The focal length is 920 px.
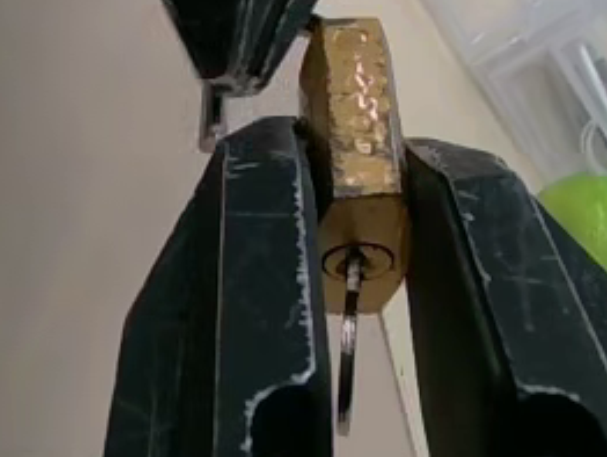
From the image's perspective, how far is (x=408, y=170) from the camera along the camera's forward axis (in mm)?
96

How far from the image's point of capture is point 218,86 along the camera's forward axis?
0.106 metres

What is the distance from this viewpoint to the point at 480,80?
49.3cm

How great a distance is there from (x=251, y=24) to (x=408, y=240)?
0.099 ft

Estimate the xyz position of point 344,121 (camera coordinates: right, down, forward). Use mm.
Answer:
(4, -12, 99)

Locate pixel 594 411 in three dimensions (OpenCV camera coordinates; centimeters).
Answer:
(1.9, 1.2, 6.3)

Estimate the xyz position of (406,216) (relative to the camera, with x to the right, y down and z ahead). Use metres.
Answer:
(0.010, -0.001, 0.094)

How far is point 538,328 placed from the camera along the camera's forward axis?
0.067 metres

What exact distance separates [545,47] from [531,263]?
434 millimetres

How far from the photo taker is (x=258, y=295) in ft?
0.221

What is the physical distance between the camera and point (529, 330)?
6.7cm

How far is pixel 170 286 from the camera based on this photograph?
0.073 meters

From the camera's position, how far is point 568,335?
67 millimetres

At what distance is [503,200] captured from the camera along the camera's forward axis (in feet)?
0.261
